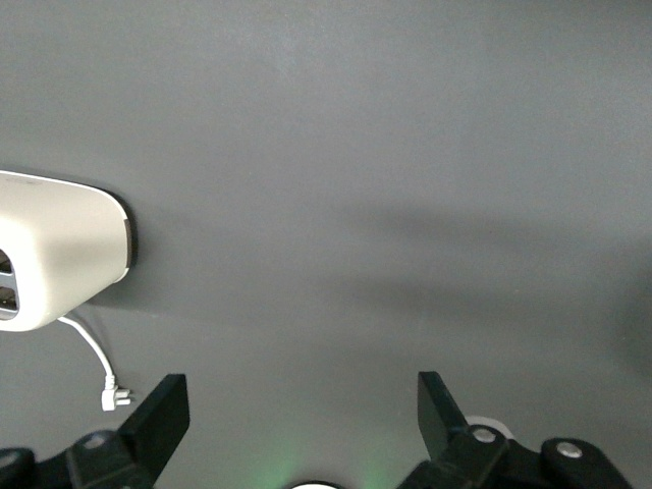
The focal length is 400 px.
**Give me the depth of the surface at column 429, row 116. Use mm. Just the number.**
449

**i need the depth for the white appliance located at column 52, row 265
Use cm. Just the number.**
39.6

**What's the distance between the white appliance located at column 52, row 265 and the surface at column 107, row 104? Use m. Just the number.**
0.214

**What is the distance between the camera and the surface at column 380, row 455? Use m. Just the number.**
0.618

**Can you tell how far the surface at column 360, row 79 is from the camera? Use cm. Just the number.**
44.5

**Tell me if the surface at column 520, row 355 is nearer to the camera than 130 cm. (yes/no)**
Yes.

